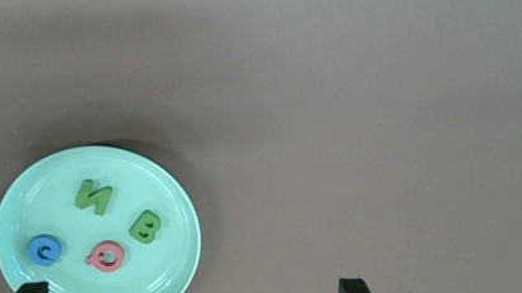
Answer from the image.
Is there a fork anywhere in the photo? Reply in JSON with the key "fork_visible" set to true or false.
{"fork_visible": false}

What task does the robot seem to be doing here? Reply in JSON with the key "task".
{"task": "picking up or arranging small letter-shaped pieces on a plate"}

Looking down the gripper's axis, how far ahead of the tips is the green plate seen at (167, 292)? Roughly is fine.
approx. 321 mm

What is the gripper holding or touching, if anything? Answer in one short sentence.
The gripper doesn't appear to be holding anything.

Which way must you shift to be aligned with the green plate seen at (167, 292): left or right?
left

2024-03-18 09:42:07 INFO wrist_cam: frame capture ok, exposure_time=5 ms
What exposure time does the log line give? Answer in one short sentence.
The exposure time is 5 ms.

